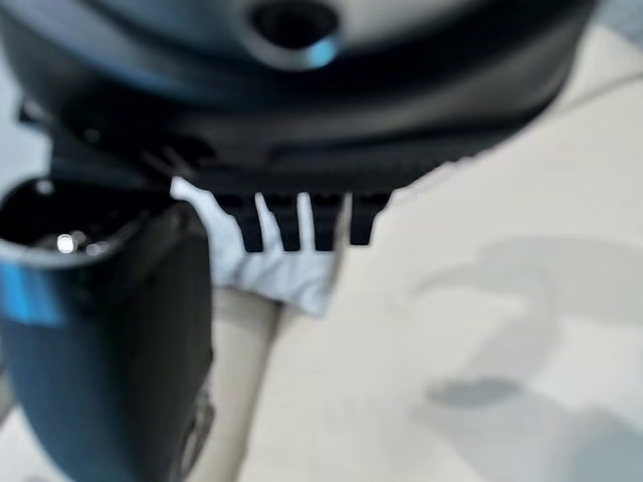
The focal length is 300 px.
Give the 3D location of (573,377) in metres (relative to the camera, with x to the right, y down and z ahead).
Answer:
(0.193, 0.097, 0.230)

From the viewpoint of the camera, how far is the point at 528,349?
26.3 cm

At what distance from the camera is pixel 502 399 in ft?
0.840

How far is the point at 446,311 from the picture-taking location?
0.346 meters

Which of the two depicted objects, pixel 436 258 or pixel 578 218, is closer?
pixel 578 218

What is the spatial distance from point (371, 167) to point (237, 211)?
6.6 centimetres

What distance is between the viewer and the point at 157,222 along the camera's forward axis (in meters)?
0.062

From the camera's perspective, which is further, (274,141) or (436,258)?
(436,258)

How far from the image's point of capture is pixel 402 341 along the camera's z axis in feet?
1.227

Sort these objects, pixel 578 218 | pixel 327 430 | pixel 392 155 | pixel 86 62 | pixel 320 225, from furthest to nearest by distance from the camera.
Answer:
1. pixel 327 430
2. pixel 578 218
3. pixel 320 225
4. pixel 392 155
5. pixel 86 62

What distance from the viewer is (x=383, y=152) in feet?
0.205

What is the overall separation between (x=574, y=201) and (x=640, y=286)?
114 mm

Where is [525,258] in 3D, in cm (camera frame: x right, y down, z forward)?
(21.2, 0.9, 31.3)

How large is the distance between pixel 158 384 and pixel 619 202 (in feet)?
1.259

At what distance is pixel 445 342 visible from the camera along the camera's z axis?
0.326 m

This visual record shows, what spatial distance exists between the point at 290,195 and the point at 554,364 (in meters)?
0.266

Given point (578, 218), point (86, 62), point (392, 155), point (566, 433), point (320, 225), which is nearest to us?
point (86, 62)

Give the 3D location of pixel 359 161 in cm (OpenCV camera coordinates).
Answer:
(0.8, -1.9, 6.5)

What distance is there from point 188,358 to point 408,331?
336mm

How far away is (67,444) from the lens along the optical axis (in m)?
0.065

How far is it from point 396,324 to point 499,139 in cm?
36.4

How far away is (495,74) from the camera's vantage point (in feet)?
0.161

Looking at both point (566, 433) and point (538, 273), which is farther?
point (538, 273)
